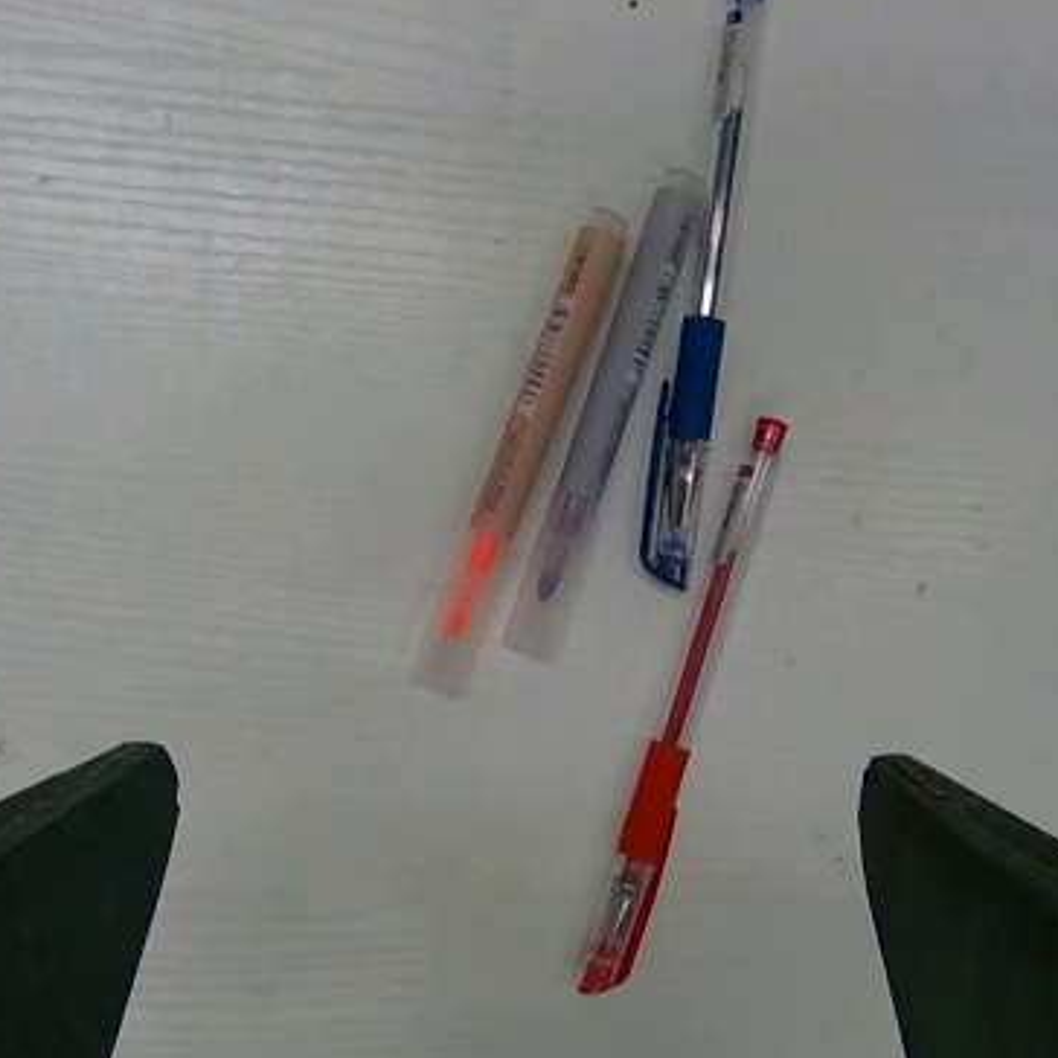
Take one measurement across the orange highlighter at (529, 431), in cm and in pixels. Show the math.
Real size ≈ 12.0 cm
Opposite edges: (434, 690), (611, 213)
Size in pixels = √((611 - 434)² + (690 - 213)²) = 509 px
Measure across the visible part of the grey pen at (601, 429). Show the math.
Real size ≈ 11.9 cm
Opposite edges: (529, 651), (685, 177)
Size in pixels = √((685 - 529)² + (651 - 177)²) = 499 px
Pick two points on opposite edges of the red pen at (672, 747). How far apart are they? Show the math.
Real size ≈ 14.7 cm
Opposite edges: (602, 992), (767, 419)
Size in pixels = √((767 - 602)² + (992 - 419)²) = 596 px
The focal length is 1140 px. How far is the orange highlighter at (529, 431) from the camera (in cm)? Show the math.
Depth = focal length · real size / size in pixels = 1140 · 12.0 / 509 = 26.9 cm
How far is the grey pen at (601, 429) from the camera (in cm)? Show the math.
Depth = focal length · real size / size in pixels = 1140 · 11.9 / 499 = 27.2 cm
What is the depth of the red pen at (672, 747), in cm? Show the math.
Depth = focal length · real size / size in pixels = 1140 · 14.7 / 596 = 28.1 cm
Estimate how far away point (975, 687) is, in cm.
29.5
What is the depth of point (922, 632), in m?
0.291
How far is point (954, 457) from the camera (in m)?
0.288
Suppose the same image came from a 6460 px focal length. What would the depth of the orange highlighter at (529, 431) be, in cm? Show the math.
Depth = focal length · real size / size in pixels = 6460 · 12.0 / 509 = 152.3 cm
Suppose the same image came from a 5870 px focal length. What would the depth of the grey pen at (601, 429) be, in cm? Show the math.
Depth = focal length · real size / size in pixels = 5870 · 11.9 / 499 = 140.0 cm
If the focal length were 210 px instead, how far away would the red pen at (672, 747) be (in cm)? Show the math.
Depth = focal length · real size / size in pixels = 210 · 14.7 / 596 = 5.2 cm
